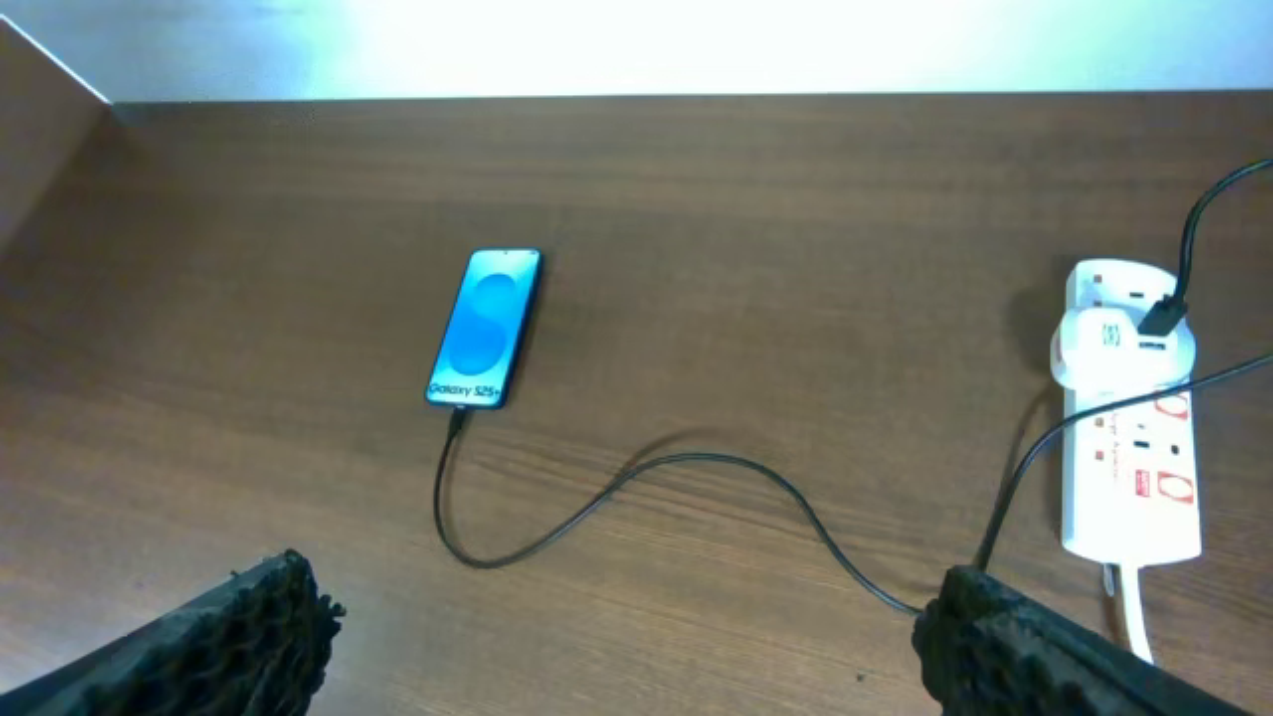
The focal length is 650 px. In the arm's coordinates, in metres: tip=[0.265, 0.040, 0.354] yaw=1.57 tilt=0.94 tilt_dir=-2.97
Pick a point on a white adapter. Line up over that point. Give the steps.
White adapter: at (1128, 500)
Going straight down, the gripper lands at: (761, 675)
Gap right in the picture: about 0.226 m
Gap up in the picture: about 0.092 m
Picture right, in the arm's axes = (cos(yaw), sin(yaw)) = (cos(1.57), sin(1.57)) = (0.001, 1.000)
Picture up, in the arm's axes = (-sin(yaw), cos(yaw)) = (-1.000, 0.001)
Move = gap right * picture right + gap up * picture up = 0.226 * (0.001, 1.000) + 0.092 * (-1.000, 0.001) = (-0.092, 0.226) m
Target = tip + move = (0.265, 0.040) + (-0.092, 0.226) = (0.173, 0.266) m
Distance to move = sqrt((-0.092)^2 + 0.226^2) = 0.244 m
Lined up before moving (within 0.02 m)? 0.244 >= 0.02, so no
